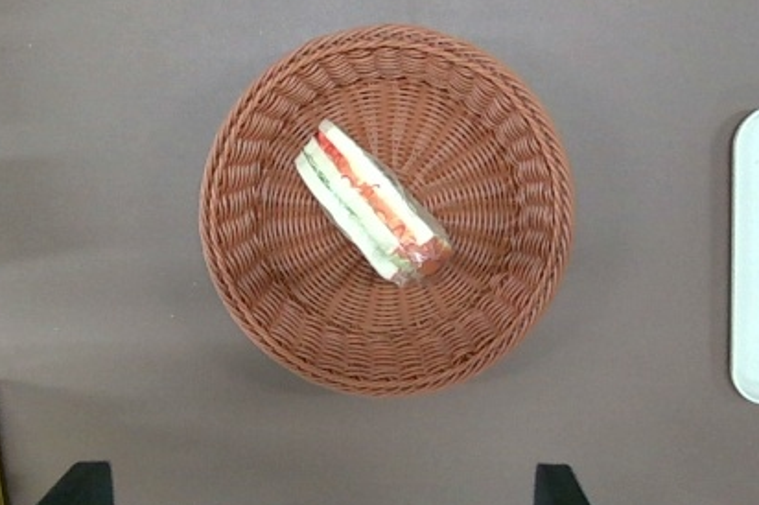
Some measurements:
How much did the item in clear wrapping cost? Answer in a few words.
Can't tell from the photo.
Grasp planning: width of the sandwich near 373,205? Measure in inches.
2.0
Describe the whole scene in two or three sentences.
A round, brown woven basket sits on a plain grey surface with a wrapped sandwich inside it. Part of a white object with rounded corners shows at the right edge. Two dark gripper tips are visible along the bottom.
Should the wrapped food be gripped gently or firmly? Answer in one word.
Gently
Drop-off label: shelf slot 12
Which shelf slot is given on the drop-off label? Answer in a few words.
Slot 12
